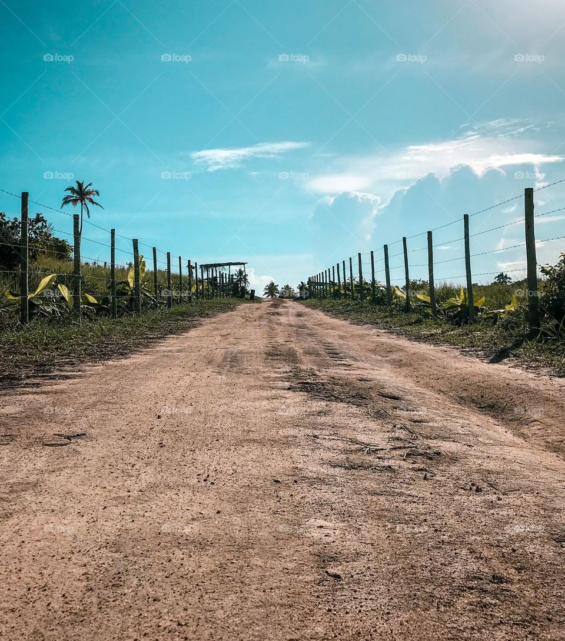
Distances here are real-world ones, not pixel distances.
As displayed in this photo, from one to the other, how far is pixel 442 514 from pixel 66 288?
29.9 ft

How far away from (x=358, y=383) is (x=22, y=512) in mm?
3090

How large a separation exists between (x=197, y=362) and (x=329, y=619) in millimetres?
4588

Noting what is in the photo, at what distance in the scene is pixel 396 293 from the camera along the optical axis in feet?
50.2

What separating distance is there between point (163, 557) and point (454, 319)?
9448 mm

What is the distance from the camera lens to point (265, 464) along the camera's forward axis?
265 centimetres

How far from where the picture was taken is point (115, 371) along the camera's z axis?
5.36 m

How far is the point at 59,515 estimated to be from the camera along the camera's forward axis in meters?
2.10

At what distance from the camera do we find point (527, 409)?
3.83 meters

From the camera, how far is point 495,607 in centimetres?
155

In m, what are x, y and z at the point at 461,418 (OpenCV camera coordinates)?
(1.28, 0.70, 3.62)

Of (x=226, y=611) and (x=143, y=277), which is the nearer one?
(x=226, y=611)

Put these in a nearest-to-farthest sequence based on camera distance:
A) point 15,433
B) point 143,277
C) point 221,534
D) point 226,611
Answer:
point 226,611
point 221,534
point 15,433
point 143,277

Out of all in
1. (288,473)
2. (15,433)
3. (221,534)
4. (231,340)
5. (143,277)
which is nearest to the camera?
(221,534)

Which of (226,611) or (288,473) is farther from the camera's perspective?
(288,473)

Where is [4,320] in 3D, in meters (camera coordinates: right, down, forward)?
(-4.28, 0.00, 7.83)

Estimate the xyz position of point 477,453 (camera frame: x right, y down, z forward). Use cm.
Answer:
(110, 75, 288)

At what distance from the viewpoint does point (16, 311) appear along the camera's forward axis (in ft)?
28.2

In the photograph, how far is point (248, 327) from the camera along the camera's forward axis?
34.7ft

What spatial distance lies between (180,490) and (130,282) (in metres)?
12.0

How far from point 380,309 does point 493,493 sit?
14.3m

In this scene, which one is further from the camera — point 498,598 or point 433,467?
point 433,467

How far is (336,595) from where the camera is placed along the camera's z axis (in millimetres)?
1593
